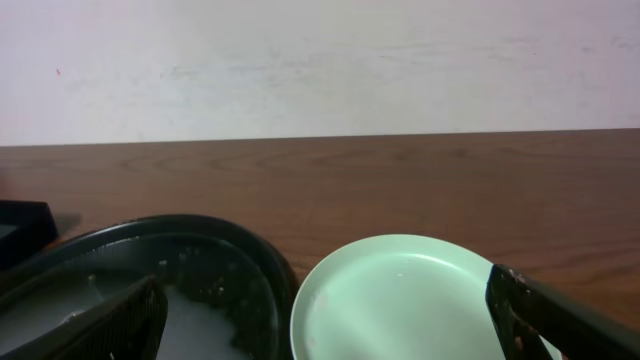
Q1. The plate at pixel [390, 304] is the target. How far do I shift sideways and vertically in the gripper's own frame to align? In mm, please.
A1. right by 63 mm, then down by 144 mm

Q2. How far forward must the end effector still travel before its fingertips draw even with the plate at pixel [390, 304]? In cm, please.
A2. 13.8 cm

